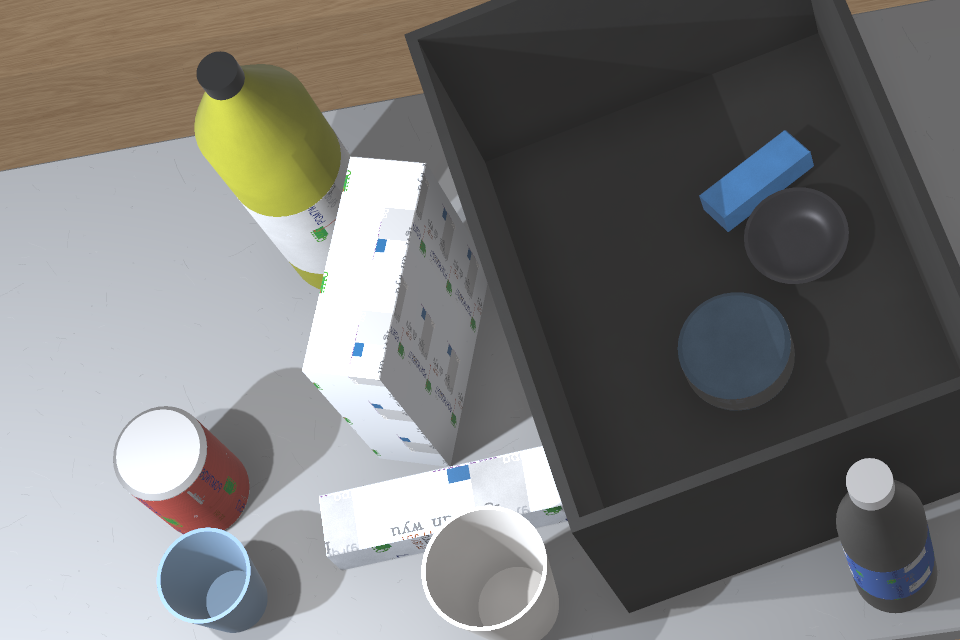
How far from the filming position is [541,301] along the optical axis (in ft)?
6.264

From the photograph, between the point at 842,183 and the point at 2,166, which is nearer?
the point at 842,183

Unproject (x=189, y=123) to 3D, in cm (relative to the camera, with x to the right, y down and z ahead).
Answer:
(-36.8, -24.9, 309.8)

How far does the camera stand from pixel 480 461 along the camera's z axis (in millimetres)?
1833

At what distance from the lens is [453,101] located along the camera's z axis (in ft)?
6.107

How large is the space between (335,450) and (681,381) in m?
0.276

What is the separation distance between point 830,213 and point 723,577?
0.961ft

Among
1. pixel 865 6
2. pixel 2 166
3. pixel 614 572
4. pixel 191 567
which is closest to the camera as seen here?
pixel 614 572

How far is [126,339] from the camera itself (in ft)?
6.511

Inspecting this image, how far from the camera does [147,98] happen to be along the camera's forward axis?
312.6 centimetres

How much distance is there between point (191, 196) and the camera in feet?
6.620

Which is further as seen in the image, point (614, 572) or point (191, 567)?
point (191, 567)

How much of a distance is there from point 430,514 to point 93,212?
423 mm

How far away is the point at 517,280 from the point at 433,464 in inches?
6.33

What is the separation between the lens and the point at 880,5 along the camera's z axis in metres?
2.936

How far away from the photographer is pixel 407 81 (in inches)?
119.98

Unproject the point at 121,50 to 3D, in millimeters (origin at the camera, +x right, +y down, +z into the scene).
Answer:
(-464, -349, 3160)
